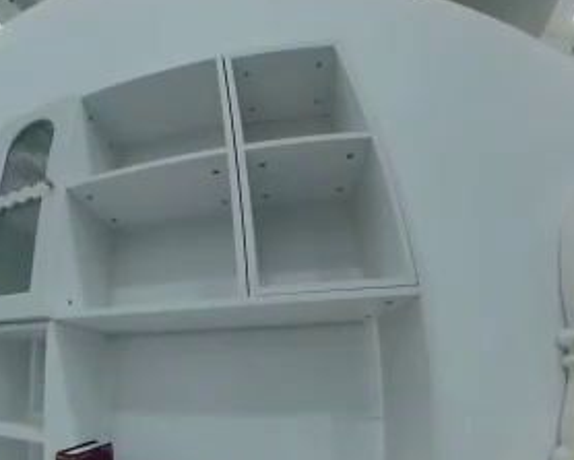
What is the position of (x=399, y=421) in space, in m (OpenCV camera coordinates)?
(0.253, 0.364, 0.579)

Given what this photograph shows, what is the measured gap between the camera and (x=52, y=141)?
699mm

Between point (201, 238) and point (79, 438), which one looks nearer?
point (79, 438)

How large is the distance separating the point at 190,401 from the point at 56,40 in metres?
2.057

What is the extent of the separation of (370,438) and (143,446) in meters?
0.567

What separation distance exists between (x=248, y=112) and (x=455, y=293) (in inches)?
29.61

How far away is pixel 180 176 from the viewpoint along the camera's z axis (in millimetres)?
709

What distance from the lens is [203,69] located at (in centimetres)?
82.9

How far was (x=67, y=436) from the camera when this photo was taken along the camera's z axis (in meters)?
0.438

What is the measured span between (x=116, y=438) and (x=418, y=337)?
0.749 meters

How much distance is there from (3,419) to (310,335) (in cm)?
86.3

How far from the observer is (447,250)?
0.852 m

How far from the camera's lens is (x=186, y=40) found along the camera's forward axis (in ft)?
4.086

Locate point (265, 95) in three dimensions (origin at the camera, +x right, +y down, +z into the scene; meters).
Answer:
(-0.047, -0.391, 0.941)

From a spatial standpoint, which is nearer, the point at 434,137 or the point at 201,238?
the point at 201,238

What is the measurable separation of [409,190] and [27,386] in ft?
4.077

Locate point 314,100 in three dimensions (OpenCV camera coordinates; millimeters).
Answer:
(94, -386, 983)

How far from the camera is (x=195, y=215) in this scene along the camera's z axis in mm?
872

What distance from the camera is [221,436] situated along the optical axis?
632 millimetres

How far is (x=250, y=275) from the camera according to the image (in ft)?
1.806
